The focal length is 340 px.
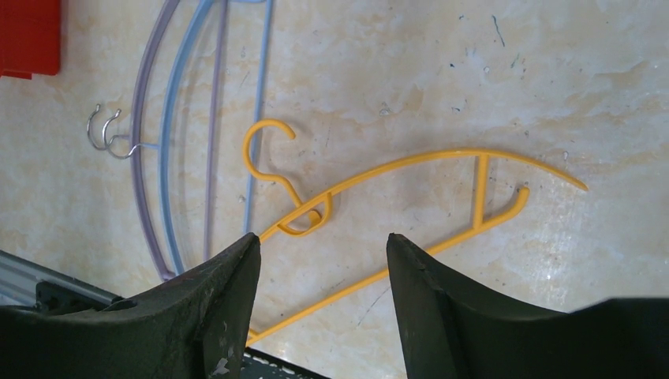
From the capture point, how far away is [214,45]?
345 mm

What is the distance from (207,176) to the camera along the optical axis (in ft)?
1.20

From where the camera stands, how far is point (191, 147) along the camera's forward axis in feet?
1.22

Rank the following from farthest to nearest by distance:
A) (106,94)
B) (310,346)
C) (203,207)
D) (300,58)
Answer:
(106,94), (203,207), (310,346), (300,58)

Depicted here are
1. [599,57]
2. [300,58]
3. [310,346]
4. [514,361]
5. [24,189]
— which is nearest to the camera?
[514,361]

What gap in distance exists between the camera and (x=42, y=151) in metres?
0.47

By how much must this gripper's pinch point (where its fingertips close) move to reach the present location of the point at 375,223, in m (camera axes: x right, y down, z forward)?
(0.041, 0.008, 0.156)

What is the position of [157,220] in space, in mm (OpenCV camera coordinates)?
(-212, 35, 406)

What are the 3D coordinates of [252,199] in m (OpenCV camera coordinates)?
(-0.084, 0.008, 0.350)

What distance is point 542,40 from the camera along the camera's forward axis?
24.2cm

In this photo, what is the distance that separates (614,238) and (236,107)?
0.34 m

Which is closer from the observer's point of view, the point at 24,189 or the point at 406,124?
the point at 406,124

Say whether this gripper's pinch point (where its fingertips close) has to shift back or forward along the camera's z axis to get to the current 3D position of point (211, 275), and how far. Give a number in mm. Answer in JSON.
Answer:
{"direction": "back", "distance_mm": 55}

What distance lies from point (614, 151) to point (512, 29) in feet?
0.37

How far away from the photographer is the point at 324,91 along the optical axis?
1.008 feet

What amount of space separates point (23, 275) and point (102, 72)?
36.0cm

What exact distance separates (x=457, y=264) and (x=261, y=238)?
0.609 feet

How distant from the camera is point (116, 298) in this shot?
1.484ft

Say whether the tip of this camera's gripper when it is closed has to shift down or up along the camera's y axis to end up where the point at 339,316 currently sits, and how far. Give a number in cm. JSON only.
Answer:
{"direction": "down", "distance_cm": 10.0}

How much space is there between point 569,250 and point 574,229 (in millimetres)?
16

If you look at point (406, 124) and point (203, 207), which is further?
point (203, 207)

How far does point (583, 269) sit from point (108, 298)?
1.769ft

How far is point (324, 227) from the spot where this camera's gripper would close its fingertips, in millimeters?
176

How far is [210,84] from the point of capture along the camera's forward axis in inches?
13.89

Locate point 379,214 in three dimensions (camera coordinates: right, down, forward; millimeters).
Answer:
(39, 20, 302)

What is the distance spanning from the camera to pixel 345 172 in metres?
0.31

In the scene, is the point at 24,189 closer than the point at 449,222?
No
